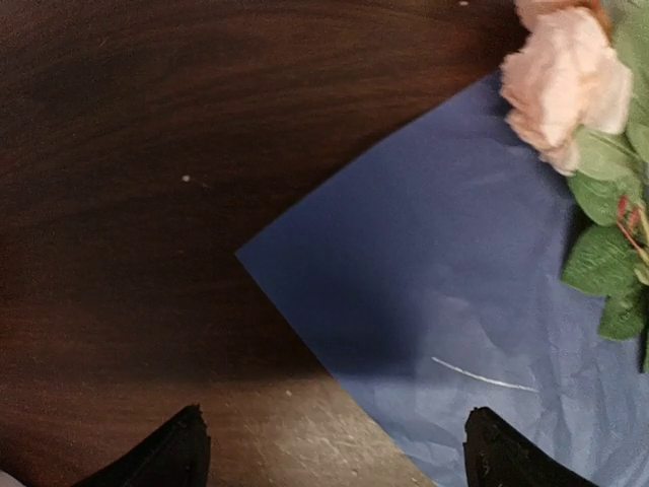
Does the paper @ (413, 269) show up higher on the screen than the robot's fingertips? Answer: yes
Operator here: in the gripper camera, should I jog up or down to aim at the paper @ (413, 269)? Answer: up
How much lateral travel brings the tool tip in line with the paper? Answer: right 0.027 m
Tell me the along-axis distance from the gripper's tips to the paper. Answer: 0.044 m
